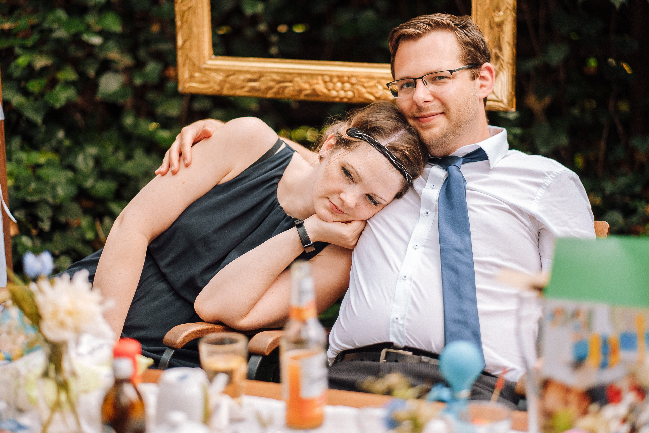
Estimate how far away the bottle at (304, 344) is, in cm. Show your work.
Edges: (300, 261), (305, 429)
True span ≈ 23.5 cm
Apparent span = √((305 - 300)² + (429 - 261)²) = 168 px
Focal length ≈ 1510 px
Depth = focal length · true span / apparent span = 1510 · 23.5 / 168 = 211.2 cm
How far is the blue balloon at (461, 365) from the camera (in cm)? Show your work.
Edges: (447, 344), (470, 389)
True span ≈ 7.1 cm
Apparent span = √((470 - 447)² + (389 - 344)²) = 51 px
Depth = focal length · true span / apparent span = 1510 · 7.1 / 51 = 210.2 cm
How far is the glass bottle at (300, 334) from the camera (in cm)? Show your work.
Edges: (298, 260), (306, 428)
True span ≈ 23.5 cm
Apparent span = √((306 - 298)² + (428 - 260)²) = 168 px
Depth = focal length · true span / apparent span = 1510 · 23.5 / 168 = 211.2 cm
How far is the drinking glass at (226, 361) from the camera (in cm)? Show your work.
Edges: (232, 332), (232, 397)
True span ≈ 9.7 cm
Apparent span = 397 - 332 = 65 px
Depth = focal length · true span / apparent span = 1510 · 9.7 / 65 = 225.3 cm
